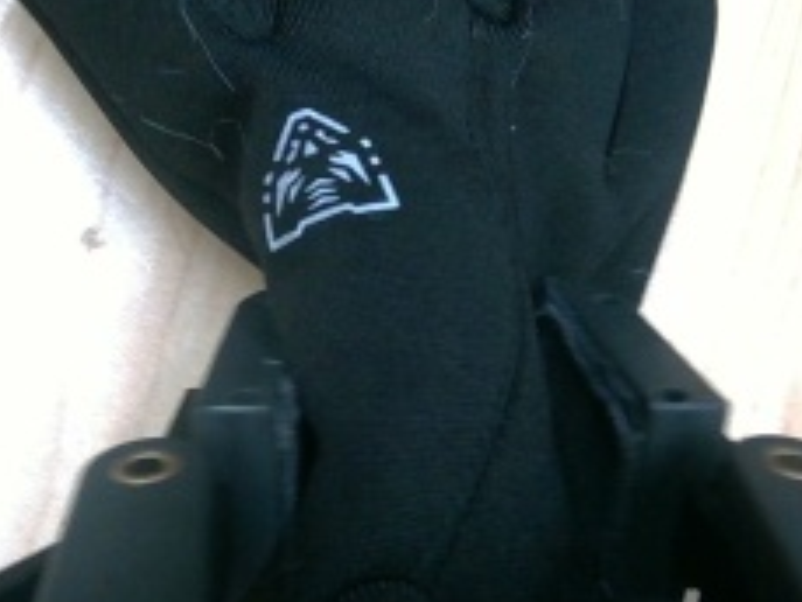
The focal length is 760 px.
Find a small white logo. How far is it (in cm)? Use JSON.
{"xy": [327, 180], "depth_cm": 8.8}
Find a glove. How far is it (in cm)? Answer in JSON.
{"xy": [408, 110], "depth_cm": 9.1}
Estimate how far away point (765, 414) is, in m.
0.124
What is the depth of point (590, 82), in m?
0.101
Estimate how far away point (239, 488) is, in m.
0.079
